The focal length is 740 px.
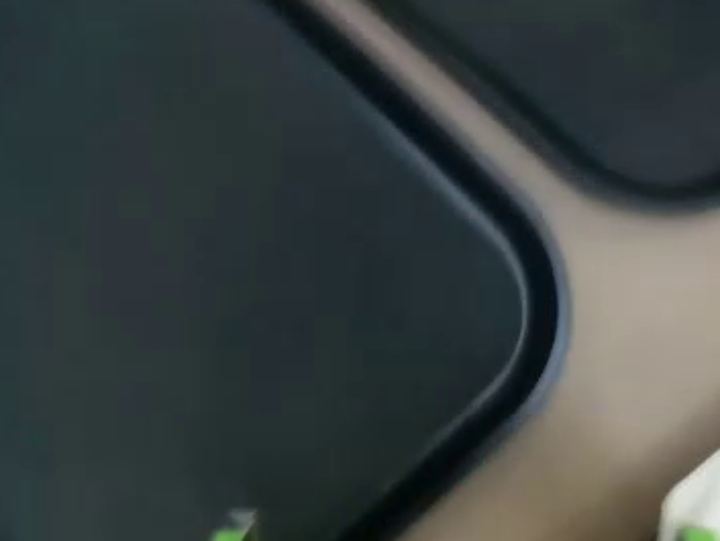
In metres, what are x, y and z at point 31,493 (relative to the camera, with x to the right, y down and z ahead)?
(-0.143, 0.091, 0.286)

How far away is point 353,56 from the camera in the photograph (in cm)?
28.5

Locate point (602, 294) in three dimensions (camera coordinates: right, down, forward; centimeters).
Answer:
(8.8, 0.8, 26.0)

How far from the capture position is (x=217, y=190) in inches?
11.26

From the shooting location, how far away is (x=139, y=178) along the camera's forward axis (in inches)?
11.50

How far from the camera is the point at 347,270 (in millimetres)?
275

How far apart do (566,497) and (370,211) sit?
12.9 cm

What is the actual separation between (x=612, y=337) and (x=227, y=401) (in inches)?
5.77

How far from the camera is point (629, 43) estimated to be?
0.876ft

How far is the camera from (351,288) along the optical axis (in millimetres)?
274

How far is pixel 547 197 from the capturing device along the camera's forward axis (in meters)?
0.27

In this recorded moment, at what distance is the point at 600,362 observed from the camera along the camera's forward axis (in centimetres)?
25.7

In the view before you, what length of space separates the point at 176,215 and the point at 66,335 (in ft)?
0.22

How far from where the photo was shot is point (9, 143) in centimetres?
30.5

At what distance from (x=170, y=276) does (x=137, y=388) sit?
46 mm

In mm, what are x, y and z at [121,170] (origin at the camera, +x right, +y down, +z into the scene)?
(-99, -42, 294)

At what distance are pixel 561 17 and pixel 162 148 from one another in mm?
167
